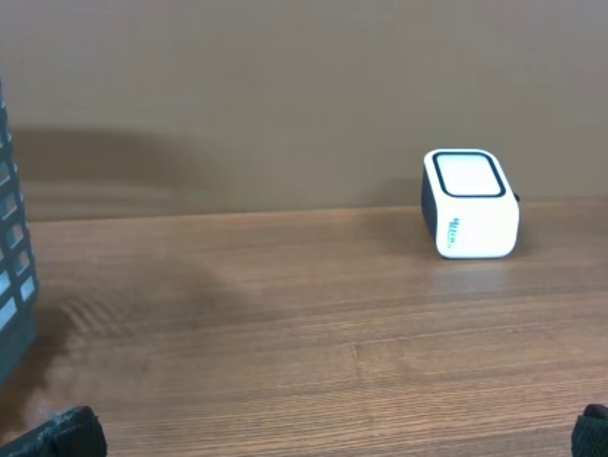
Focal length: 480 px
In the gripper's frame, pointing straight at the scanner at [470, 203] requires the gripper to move down.
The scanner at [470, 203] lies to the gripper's right.
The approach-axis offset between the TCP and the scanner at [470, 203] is 40.8 centimeters.
